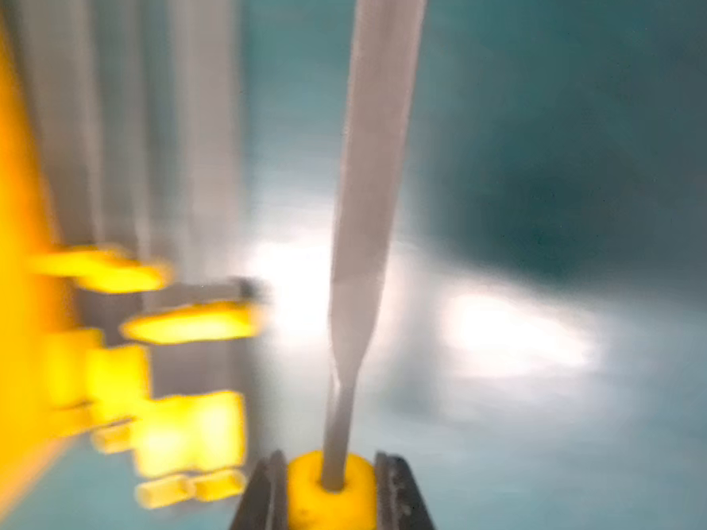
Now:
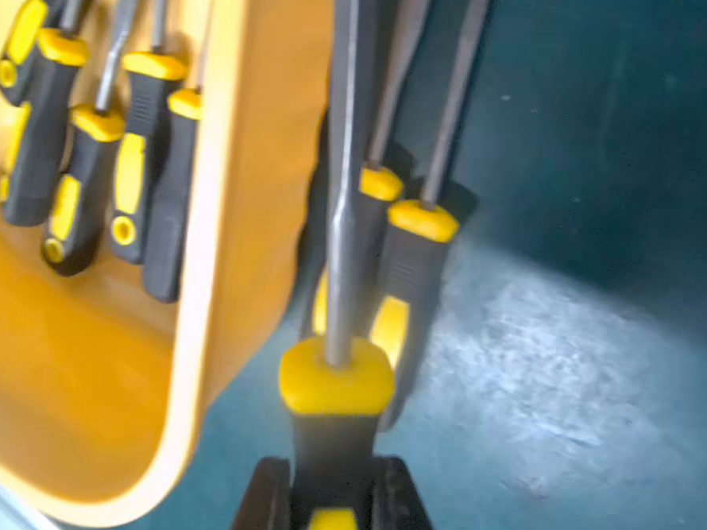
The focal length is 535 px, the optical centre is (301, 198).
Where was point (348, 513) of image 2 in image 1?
moved
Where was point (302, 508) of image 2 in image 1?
moved
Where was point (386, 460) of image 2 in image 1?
on the gripper
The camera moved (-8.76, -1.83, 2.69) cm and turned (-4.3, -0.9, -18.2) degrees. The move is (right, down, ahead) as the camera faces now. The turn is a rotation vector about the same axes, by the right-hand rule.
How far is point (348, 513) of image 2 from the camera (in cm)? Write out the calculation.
Same point in image 1: it moved, so can't triangulate
Depth by eye: about 8.4 cm
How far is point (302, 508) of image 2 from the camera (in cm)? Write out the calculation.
Same point in image 1: it moved, so can't triangulate
Depth by eye: about 8.4 cm
